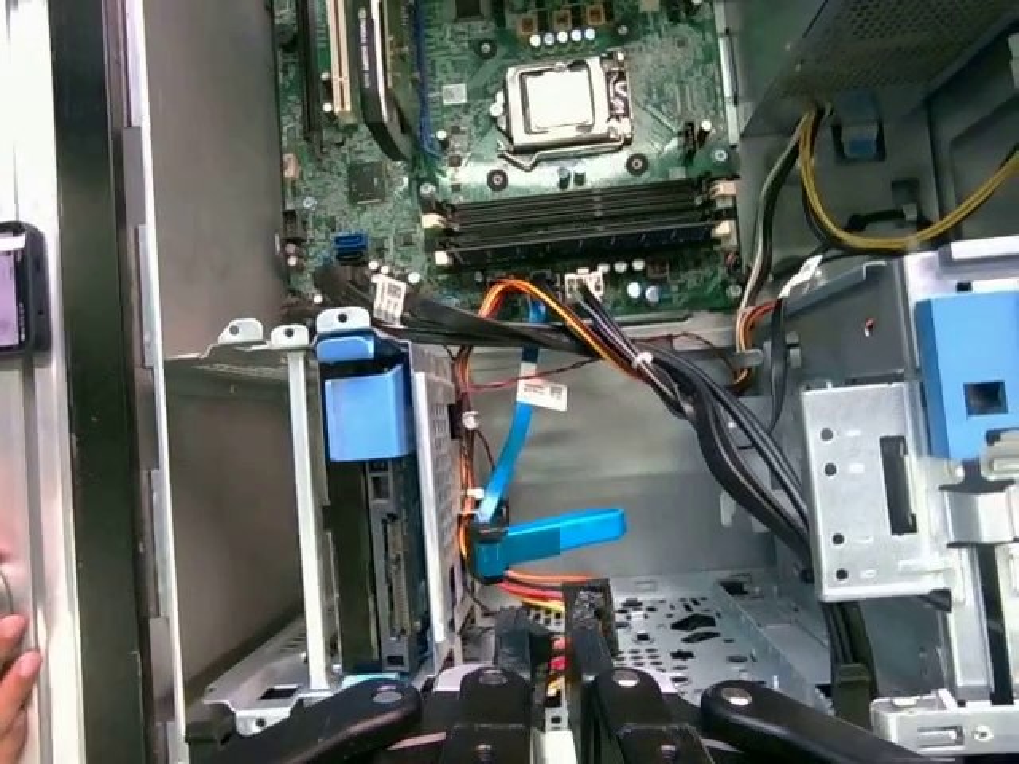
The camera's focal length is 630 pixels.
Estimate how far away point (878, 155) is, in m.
0.334
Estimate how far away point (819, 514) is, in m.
0.180
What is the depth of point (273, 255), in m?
0.332
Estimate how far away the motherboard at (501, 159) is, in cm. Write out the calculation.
Physical span ≈ 24.3 cm
Opposite edges: (284, 159), (736, 159)
Span in the image = 736 - 284 = 452 px
Distance from the camera = focal length * physical span / span in the image = 630 * 24.3 / 452 = 33.9 cm
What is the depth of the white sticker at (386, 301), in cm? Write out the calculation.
Physical span ≈ 1.9 cm
Opposite edges: (383, 320), (391, 279)
Span in the image = sqrt((391 - 383)^2 + (320 - 279)^2) = 42 px
Distance from the camera = focal length * physical span / span in the image = 630 * 1.9 / 42 = 28.5 cm
